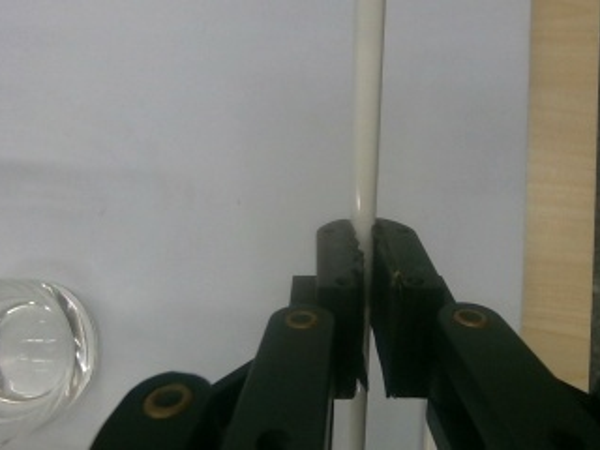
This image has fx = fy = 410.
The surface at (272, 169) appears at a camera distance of 7.5 inches.
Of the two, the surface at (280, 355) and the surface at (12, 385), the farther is the surface at (12, 385).
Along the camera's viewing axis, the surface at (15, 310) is 7.6 inches out.
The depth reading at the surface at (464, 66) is 7.2 inches.
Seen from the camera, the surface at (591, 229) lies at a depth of 7.3 inches.
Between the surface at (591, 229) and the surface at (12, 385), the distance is 11.1 inches.
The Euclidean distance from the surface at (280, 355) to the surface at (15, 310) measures 7.3 inches.
